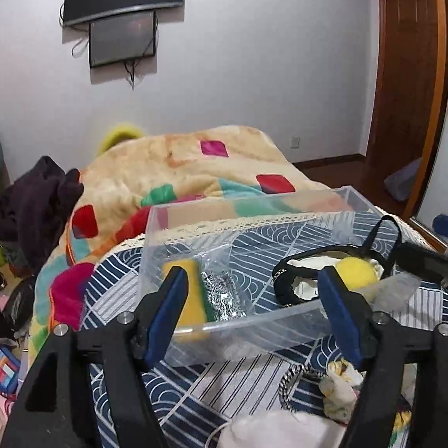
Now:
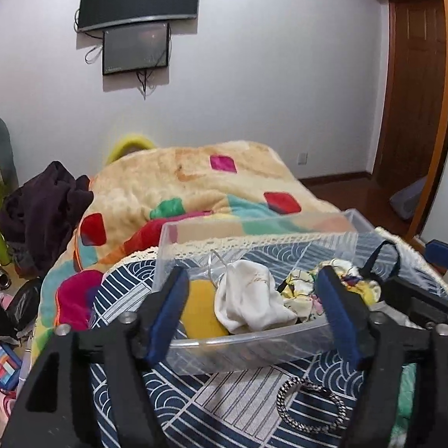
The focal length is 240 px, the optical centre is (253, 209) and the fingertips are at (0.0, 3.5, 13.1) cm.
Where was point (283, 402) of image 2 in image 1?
[285, 392]
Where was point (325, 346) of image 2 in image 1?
[326, 330]
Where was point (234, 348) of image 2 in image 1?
[229, 334]
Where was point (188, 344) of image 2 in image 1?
[181, 331]
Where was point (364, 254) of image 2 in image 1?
[362, 233]
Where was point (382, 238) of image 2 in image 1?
[381, 214]
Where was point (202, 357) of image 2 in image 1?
[197, 346]
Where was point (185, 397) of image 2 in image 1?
[180, 390]
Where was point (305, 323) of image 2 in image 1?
[303, 305]
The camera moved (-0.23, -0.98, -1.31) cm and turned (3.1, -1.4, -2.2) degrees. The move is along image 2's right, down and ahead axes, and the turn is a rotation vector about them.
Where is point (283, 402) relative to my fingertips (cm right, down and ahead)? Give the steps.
In image 1: (285, 392)
Lens distortion: too large to triangulate
Depth by eye ≈ 15.5 cm
Right of the camera ≈ 2.5 cm
Down from the camera ≈ 16.5 cm
Offset = (right, down, depth) − fingertips = (2.5, 16.5, 15.5) − (0.0, 3.5, 13.1) = (2.5, 13.0, 2.4) cm
If I closed now, would that point be between the fingertips? no
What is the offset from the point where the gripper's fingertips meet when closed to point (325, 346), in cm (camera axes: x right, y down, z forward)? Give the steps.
In image 1: (326, 330)
Lens distortion: too large to triangulate
Depth by eye ≈ 19.2 cm
Right of the camera ≈ 6.7 cm
Down from the camera ≈ 12.9 cm
Offset = (right, down, depth) − fingertips = (6.7, 12.9, 19.2) − (0.0, 3.5, 13.1) = (6.7, 9.4, 6.1) cm
If I closed now, would that point be between the fingertips? no
